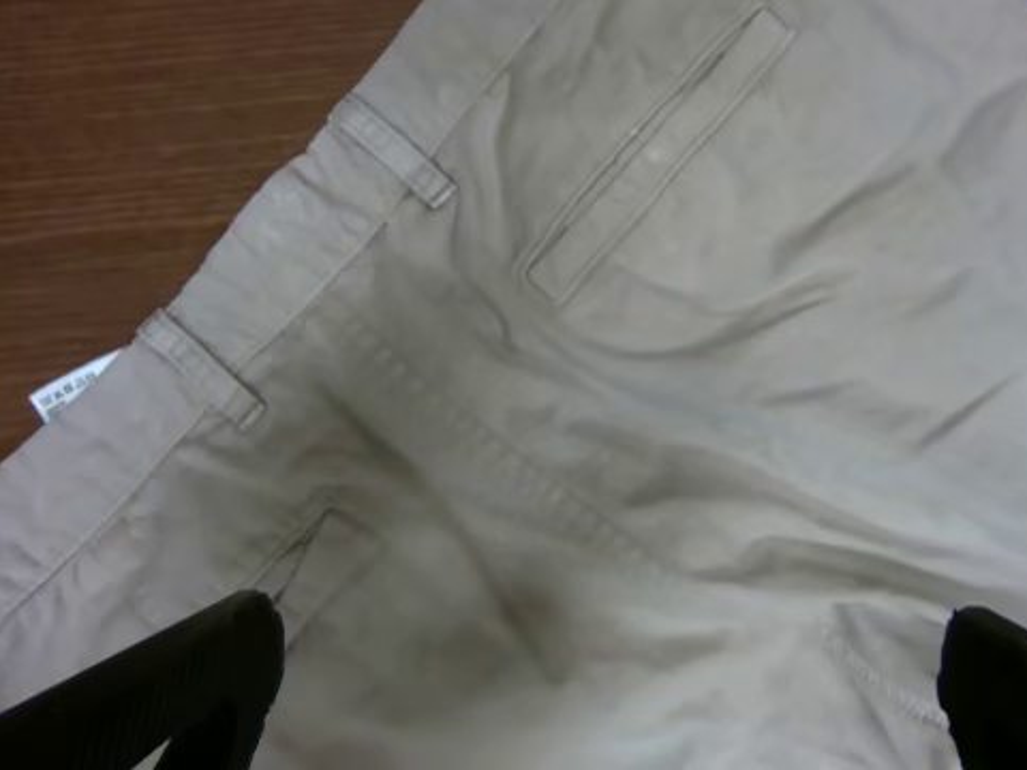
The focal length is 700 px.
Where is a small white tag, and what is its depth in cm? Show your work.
Pixel: (73, 392)
Edge pixels: (35, 410), (119, 354)
Span in pixels = sqrt((119 - 35)^2 + (410 - 354)^2) = 101 px
Physical span ≈ 3.6 cm
Distance from the camera = focal length * physical span / span in pixels = 700 * 3.6 / 101 = 25.0 cm
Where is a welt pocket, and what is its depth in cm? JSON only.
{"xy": [657, 150], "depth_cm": 28.7}
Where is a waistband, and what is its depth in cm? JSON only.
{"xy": [251, 279], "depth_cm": 26.5}
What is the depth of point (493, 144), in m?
0.28
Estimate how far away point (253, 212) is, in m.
0.26
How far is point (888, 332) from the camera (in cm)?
30.4
